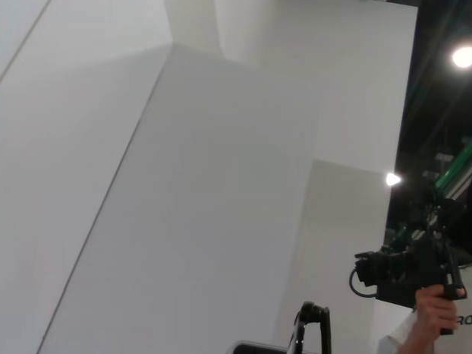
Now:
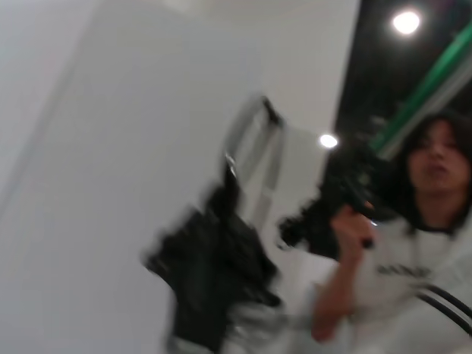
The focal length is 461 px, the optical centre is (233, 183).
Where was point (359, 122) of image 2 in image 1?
[423, 159]
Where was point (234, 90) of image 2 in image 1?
[295, 136]
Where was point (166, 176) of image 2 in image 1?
[233, 222]
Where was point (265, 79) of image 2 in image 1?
[323, 122]
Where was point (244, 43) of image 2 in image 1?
[303, 91]
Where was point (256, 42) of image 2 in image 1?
[314, 90]
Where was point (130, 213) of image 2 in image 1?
[200, 259]
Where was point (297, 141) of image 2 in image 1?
[360, 182]
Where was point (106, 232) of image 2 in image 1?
[179, 278]
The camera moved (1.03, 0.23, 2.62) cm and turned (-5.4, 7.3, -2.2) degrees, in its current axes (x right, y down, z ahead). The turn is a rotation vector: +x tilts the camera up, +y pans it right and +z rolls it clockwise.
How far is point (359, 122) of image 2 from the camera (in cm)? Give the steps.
Same point in image 1: (423, 159)
Lens distortion: small
With the camera's turn undone = (423, 159) rotated by (5.4, -7.3, 2.2) degrees = (360, 123)
Disparity in x = 360 - 359 = 1 px, too small to triangulate
Estimated depth ~ 419.5 cm
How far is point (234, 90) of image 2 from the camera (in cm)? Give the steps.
Same point in image 1: (295, 136)
Lens distortion: small
With the camera's turn undone = (295, 136) rotated by (5.4, -7.3, 2.2) degrees = (239, 93)
Disparity in x = 239 - 234 = 5 px, too small to triangulate
Estimated depth ~ 96.8 cm
